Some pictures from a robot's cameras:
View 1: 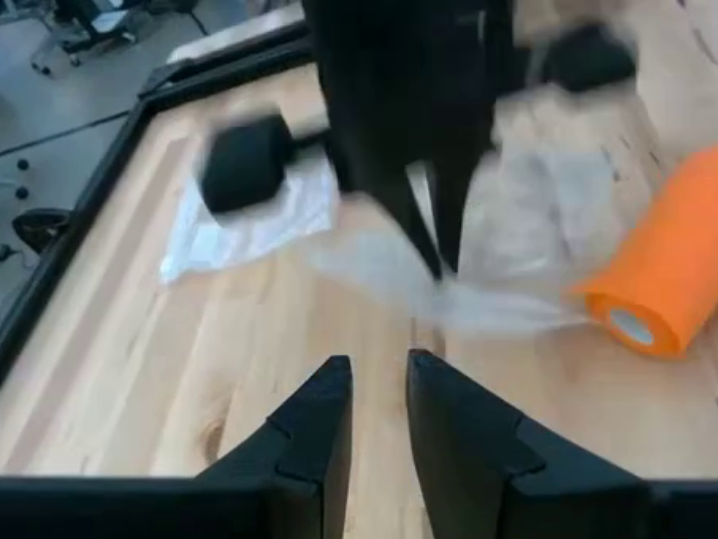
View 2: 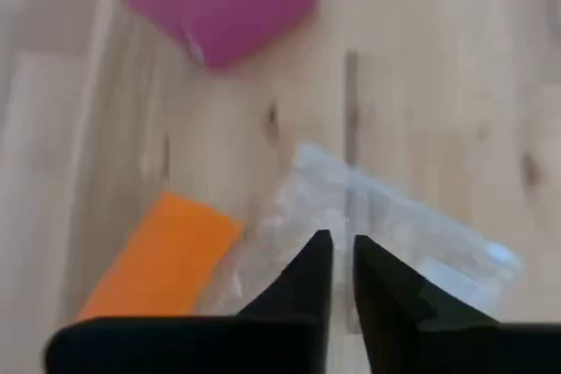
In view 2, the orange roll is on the left.
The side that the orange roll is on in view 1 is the right.
